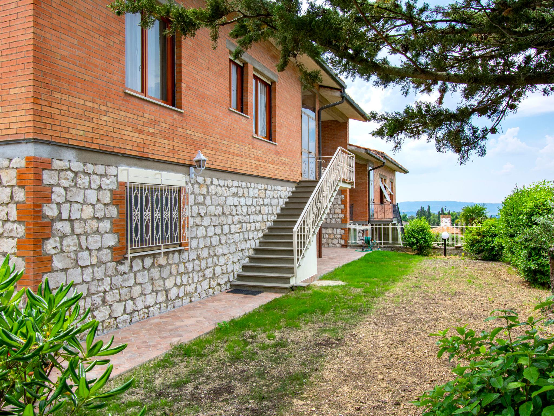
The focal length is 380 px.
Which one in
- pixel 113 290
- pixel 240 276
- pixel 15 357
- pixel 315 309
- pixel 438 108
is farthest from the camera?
pixel 240 276

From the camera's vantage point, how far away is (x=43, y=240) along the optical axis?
464 cm

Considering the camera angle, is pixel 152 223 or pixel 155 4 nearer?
pixel 155 4

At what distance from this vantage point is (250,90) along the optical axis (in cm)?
977

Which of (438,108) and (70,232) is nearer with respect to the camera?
(438,108)

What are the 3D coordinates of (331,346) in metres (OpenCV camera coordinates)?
(0.72, 1.83, 5.01)

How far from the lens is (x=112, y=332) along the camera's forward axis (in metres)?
5.48

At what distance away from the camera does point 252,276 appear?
8836 millimetres

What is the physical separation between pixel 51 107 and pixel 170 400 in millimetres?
3750

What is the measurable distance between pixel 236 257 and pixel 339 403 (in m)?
5.70

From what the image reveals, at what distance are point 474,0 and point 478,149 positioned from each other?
4.73ft

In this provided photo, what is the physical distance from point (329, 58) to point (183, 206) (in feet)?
15.0

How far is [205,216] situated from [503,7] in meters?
6.08

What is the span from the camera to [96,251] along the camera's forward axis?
5.34 metres

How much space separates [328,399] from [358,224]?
15181 millimetres

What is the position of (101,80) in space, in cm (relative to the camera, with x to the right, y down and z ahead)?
(-251, -181, 543)

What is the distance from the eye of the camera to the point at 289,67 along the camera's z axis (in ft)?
39.4

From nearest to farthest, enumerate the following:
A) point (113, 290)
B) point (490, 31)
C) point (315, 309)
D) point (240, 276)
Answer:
point (490, 31) < point (113, 290) < point (315, 309) < point (240, 276)

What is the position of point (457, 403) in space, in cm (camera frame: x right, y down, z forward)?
(115, 125, 242)

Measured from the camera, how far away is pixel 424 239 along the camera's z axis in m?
15.2

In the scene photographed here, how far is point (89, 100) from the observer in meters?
5.23

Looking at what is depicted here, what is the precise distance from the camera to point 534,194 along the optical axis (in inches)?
359

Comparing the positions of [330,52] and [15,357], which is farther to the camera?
[330,52]
